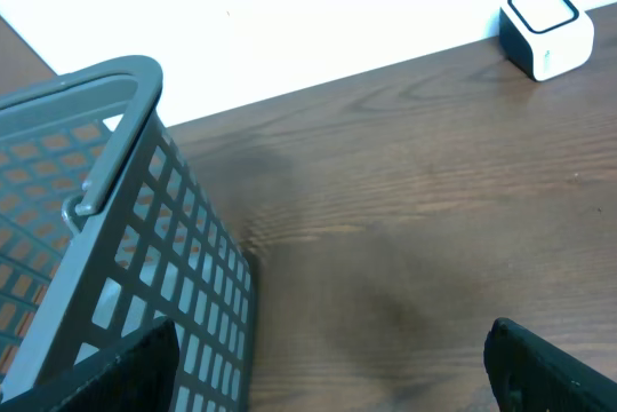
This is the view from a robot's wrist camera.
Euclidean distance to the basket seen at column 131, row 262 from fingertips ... 172 mm.
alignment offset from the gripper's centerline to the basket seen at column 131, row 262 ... Left: 117 mm, down: 56 mm.
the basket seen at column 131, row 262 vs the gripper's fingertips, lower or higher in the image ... Higher.
